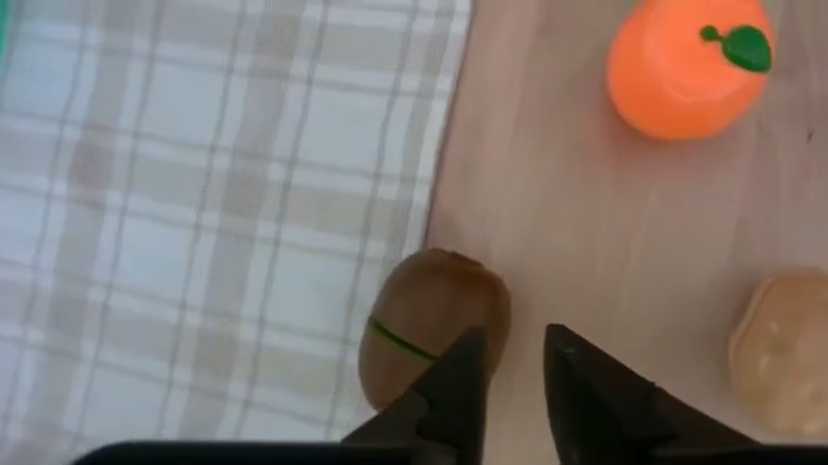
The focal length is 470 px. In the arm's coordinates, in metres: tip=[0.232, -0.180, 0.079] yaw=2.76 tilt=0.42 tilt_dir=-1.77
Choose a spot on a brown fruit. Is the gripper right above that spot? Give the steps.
Brown fruit: at (445, 296)
Going straight down, the gripper lands at: (502, 332)
Error right in the picture ≈ -0.019 m
Error up in the picture ≈ 0.012 m
Picture right, in the arm's axes = (cos(yaw), sin(yaw)) = (cos(2.76), sin(2.76)) = (-0.928, 0.372)
Picture up, in the arm's axes = (-sin(yaw), cos(yaw)) = (-0.372, -0.928)
Move = error right · picture right + error up · picture up = -0.019 · (-0.928, 0.372) + 0.012 · (-0.372, -0.928) = (0.013, -0.018) m
New position = tip + move = (0.232, -0.180) + (0.013, -0.018) = (0.245, -0.198) m
Length of the move = √(0.013² + (-0.018)²) = 0.022 m
Lined up (within 0.02 m)? 0.022 ≥ 0.02, so no
